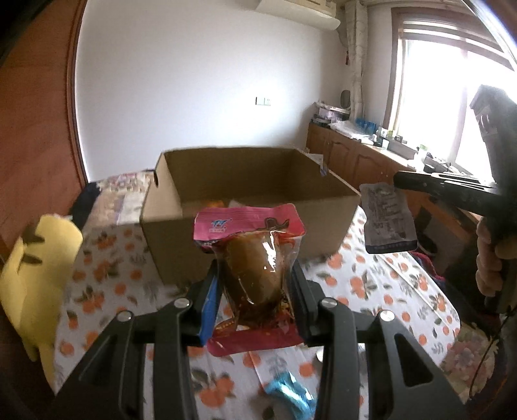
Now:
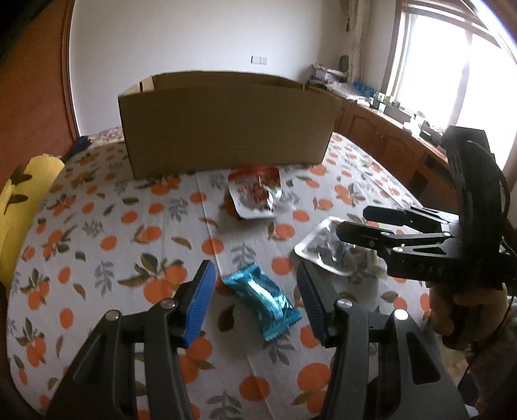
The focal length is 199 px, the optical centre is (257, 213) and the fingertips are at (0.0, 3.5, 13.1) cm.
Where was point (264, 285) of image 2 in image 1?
[295, 390]
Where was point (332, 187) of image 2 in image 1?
[348, 281]
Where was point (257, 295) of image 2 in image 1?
[289, 398]
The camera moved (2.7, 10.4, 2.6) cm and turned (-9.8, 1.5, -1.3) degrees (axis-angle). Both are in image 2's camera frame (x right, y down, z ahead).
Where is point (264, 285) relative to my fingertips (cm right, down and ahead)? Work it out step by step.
In image 1: (295, 390)
Lens distortion: too large to triangulate
Depth by eye ≈ 14.7 cm
Right of the camera ≈ 0.6 cm
Down from the camera ≈ 5.5 cm
From the fingertips = (right, down, depth) - fingertips = (0.6, 5.5, 14.7) - (0.0, 3.5, 13.1) = (0.6, 2.0, 1.6) cm
Would closing now pinch that exact spot? no
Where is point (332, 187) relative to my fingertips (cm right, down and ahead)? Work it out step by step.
In image 1: (348, 281)
Lens distortion: too large to triangulate
Depth by eye ≈ 28.6 cm
Right of the camera ≈ 11.5 cm
Down from the camera ≈ -4.0 cm
From the fingertips = (right, down, depth) - fingertips = (11.5, -4.0, 28.6) - (0.0, 3.5, 13.1) = (11.5, -7.5, 15.5) cm
Would closing now pinch that exact spot? no
